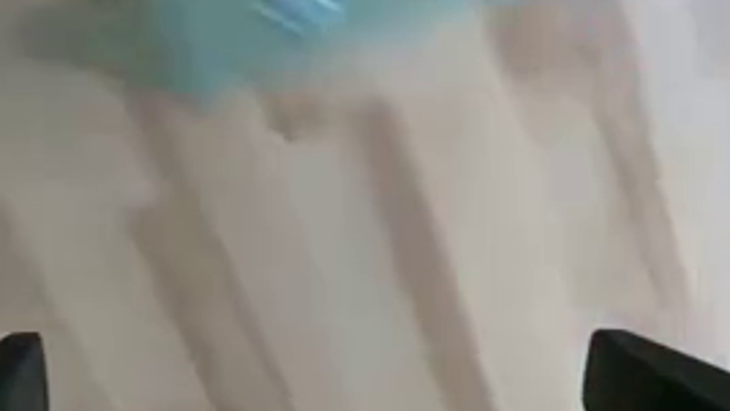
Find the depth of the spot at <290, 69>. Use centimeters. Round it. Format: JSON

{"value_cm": 29}

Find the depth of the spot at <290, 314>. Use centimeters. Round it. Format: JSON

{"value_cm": 30}

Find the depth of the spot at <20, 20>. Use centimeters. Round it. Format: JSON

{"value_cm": 25}

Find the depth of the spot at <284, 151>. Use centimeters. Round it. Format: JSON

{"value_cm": 29}

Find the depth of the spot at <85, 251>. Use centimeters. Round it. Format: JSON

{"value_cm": 27}

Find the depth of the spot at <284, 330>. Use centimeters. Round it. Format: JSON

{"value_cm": 30}

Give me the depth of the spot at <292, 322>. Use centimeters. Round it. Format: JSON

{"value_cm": 30}

